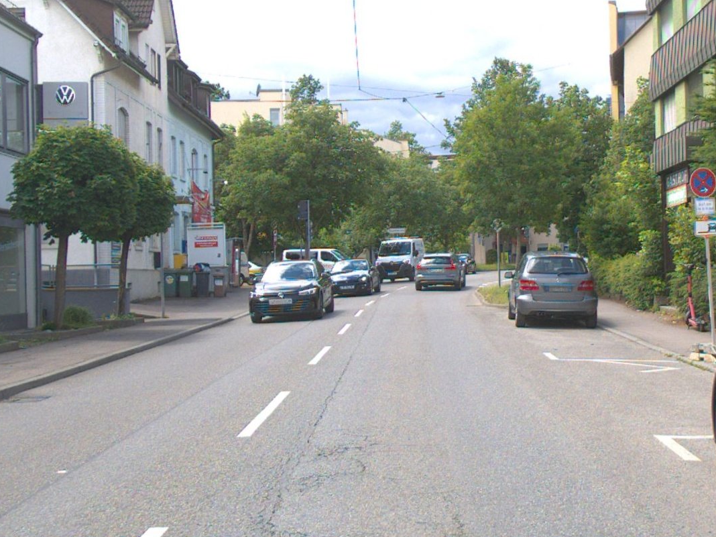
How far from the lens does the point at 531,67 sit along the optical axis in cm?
3481

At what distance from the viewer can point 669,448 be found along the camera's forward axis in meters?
8.24

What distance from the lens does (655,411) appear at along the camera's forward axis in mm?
10179

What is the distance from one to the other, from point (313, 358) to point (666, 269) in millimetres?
13943

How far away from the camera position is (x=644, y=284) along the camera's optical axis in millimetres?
27080

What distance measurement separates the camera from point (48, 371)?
49.8 ft

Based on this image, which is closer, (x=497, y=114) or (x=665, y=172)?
(x=665, y=172)

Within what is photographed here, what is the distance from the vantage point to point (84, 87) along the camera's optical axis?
95.2 ft

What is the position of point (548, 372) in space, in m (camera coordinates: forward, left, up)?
(13.72, -2.44, -1.27)

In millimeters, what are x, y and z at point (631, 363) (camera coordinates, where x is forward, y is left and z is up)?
(14921, -3823, -1260)

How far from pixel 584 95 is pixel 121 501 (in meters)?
55.9

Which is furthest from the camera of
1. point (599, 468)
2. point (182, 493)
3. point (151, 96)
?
point (151, 96)

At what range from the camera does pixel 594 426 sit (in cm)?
930

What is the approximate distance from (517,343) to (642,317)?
7.07m

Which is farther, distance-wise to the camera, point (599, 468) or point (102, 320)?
point (102, 320)

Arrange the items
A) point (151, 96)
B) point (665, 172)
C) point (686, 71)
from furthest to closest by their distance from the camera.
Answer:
point (151, 96) → point (686, 71) → point (665, 172)

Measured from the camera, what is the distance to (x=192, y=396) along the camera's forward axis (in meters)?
12.1

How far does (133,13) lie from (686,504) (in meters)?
37.2

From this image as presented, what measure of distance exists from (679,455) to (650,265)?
19.6 meters

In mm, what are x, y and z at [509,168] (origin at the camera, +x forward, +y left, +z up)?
(33695, -4736, 2994)

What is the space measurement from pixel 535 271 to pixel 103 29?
20.7 meters

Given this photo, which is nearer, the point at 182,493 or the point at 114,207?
the point at 182,493

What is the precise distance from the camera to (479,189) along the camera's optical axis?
3407 centimetres
